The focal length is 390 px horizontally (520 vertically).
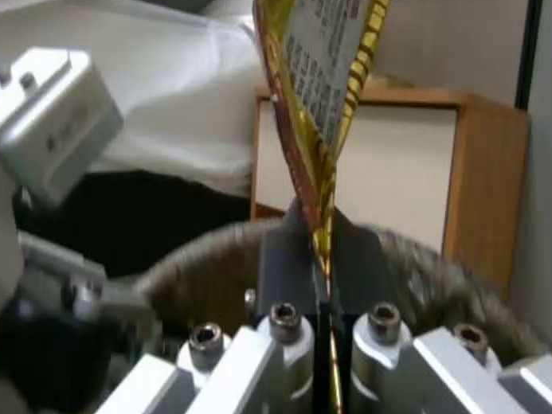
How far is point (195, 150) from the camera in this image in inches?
25.69

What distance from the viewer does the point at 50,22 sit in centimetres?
50.0

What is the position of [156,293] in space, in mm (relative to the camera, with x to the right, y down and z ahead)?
(-57, 31, 184)

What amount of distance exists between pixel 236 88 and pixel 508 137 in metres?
0.445

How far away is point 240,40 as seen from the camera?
2.339ft

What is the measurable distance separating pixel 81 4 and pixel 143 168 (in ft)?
0.597

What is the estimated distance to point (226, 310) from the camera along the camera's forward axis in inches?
7.92

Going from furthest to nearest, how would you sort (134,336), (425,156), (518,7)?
1. (518,7)
2. (425,156)
3. (134,336)

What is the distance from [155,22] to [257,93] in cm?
18.7

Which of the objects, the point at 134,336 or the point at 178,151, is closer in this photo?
the point at 134,336

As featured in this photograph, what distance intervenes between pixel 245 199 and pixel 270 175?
98mm

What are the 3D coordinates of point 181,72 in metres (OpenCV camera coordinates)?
(-0.151, -0.160, 0.627)

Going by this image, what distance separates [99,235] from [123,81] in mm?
183

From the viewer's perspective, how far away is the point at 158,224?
67.7 centimetres

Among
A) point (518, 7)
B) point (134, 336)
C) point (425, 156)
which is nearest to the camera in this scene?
point (134, 336)

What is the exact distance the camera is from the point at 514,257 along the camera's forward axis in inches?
27.21

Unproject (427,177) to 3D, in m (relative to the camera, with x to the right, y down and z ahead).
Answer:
(0.192, -0.028, 0.488)

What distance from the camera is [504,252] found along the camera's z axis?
0.641m

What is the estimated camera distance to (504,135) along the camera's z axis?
561 millimetres

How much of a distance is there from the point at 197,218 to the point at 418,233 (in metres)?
0.402

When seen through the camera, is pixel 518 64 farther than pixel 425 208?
Yes

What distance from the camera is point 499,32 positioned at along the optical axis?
699 millimetres

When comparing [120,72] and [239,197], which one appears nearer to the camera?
[120,72]
